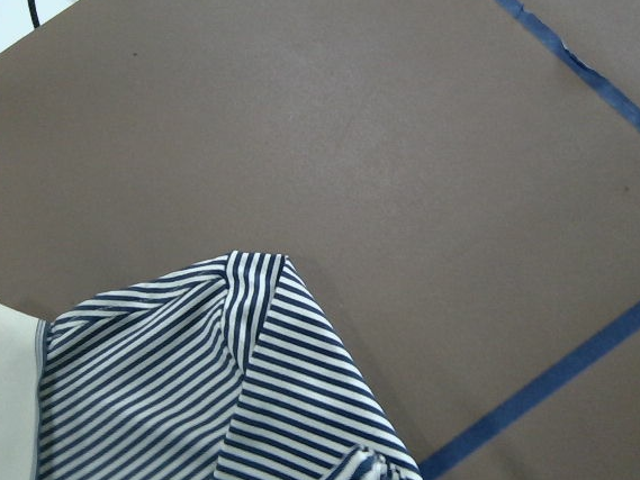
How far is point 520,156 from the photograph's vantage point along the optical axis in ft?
0.95

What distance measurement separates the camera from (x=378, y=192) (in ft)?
0.98

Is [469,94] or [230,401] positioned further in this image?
[469,94]

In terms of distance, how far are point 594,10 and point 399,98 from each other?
0.424ft

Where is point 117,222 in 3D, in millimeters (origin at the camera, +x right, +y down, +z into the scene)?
(-126, -11, 327)

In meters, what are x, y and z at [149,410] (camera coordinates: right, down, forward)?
(-0.092, 0.092, 0.282)

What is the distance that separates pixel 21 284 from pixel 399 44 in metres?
0.28

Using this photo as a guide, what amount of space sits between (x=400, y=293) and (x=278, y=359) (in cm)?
7.3

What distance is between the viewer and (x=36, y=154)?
357mm

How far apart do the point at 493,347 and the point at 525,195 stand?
8.6 cm

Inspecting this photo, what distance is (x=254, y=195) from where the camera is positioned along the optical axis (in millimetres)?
315

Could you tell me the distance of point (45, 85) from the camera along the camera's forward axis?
0.38m

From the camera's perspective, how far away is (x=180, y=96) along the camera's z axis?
351 mm

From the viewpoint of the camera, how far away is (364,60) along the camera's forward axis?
1.093 feet

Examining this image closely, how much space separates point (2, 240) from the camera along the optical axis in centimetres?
33.8

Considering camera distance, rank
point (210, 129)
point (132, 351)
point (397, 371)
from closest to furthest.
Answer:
point (397, 371) < point (132, 351) < point (210, 129)

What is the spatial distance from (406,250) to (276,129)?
114 mm

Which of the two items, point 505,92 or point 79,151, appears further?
point 79,151

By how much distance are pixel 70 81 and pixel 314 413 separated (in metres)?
0.29

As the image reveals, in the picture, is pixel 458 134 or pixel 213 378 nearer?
pixel 213 378

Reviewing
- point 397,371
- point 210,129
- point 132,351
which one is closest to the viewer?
point 397,371

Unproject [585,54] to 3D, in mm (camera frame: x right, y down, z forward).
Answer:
(157, -110, 304)

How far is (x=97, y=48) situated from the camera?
38.1 cm
